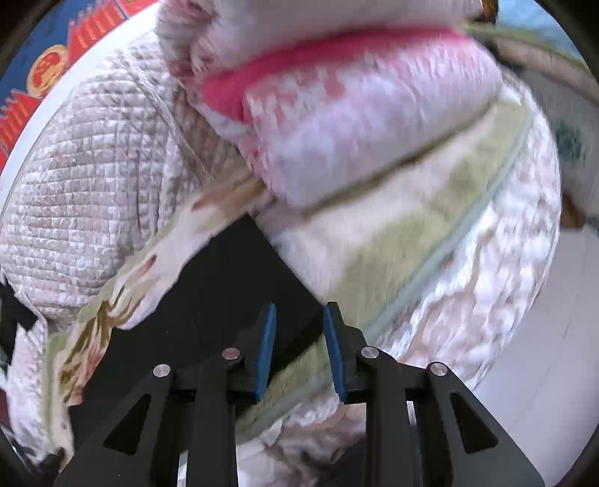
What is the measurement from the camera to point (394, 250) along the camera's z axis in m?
0.169

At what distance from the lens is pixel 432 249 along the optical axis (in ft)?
0.521

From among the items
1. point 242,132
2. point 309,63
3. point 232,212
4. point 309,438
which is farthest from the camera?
point 242,132

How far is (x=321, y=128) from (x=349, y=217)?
0.285 ft

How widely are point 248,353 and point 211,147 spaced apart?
0.528 metres

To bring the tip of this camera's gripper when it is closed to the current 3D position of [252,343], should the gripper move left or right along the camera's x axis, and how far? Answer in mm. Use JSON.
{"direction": "left", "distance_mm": 19}

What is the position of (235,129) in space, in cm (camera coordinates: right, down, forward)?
(-12.8, -24.6, 41.1)

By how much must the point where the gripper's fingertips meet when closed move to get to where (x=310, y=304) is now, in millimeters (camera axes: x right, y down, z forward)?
(8, 2, 34)

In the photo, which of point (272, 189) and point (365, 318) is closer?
point (365, 318)

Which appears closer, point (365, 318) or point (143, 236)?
point (365, 318)

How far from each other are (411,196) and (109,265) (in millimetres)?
669

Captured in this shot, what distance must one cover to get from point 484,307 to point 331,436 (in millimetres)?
156

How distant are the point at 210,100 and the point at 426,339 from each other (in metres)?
0.455

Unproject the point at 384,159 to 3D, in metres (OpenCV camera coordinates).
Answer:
(0.087, -0.092, 0.209)

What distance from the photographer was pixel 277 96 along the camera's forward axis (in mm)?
161

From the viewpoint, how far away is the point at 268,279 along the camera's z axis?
0.642 feet

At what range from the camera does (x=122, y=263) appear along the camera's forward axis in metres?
0.478

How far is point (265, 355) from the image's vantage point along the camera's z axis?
0.270 ft

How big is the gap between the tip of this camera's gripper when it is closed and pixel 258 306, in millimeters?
63

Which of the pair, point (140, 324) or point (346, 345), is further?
point (140, 324)

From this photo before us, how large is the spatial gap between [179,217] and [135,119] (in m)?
0.265

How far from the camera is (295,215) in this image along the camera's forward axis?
0.272m

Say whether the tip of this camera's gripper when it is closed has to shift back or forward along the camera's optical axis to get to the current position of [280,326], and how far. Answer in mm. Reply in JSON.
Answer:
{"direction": "forward", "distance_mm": 30}

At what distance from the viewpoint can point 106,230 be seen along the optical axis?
428 mm

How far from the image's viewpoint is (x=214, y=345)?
176 millimetres

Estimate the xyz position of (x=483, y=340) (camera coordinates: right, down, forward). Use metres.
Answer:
(0.142, 0.069, 0.123)

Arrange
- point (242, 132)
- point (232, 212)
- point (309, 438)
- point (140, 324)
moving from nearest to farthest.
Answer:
point (309, 438), point (140, 324), point (232, 212), point (242, 132)
